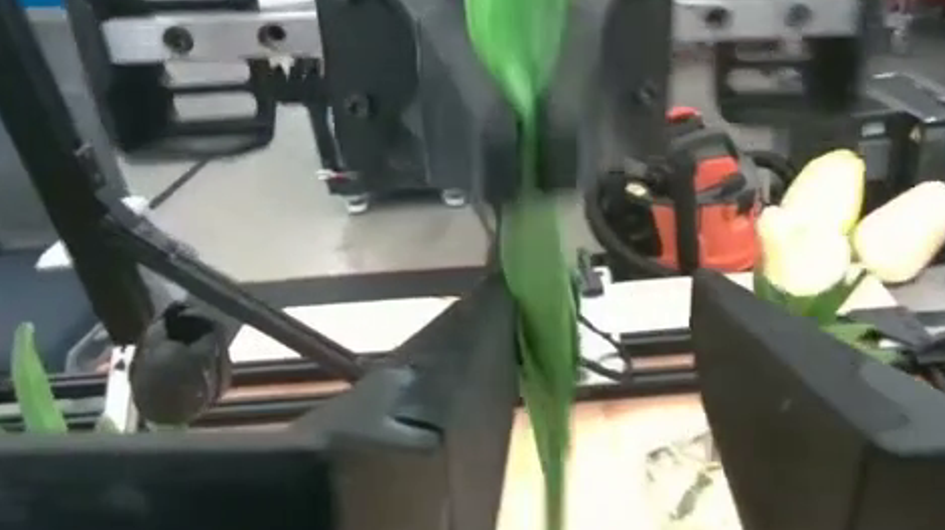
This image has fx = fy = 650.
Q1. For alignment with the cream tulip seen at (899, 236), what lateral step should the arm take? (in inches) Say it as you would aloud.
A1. Right: six inches.

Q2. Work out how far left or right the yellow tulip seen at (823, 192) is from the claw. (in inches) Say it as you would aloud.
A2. Right: five inches.

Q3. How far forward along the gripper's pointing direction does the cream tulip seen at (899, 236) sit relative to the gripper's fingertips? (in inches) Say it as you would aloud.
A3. Six inches.

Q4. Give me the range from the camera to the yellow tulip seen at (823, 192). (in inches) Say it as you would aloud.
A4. Twelve inches.

